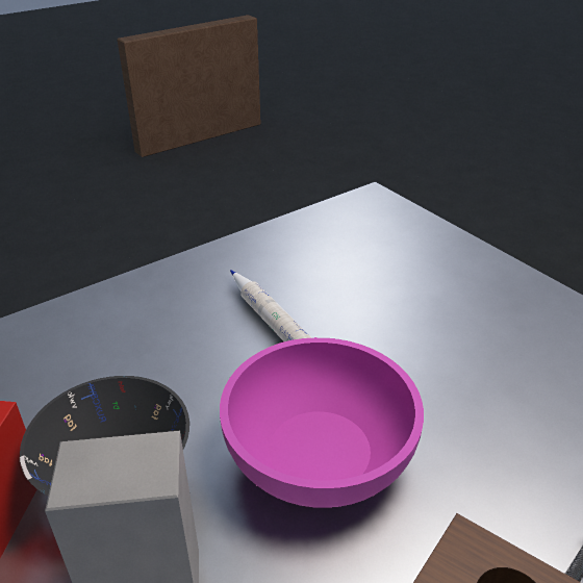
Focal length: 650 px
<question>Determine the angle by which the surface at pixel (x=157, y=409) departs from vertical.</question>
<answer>32°</answer>
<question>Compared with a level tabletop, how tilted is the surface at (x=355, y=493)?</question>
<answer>82°</answer>
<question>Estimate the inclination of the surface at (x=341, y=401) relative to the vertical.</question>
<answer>51°</answer>
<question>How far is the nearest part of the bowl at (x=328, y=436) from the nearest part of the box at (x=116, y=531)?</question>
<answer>0.036 metres</answer>
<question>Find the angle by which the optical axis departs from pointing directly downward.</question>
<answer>54°</answer>
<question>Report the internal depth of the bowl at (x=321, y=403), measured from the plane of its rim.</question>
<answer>0.041 metres</answer>
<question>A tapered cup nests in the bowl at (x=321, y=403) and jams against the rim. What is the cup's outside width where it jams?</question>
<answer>0.109 metres</answer>
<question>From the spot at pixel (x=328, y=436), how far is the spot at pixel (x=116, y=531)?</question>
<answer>0.169 metres</answer>
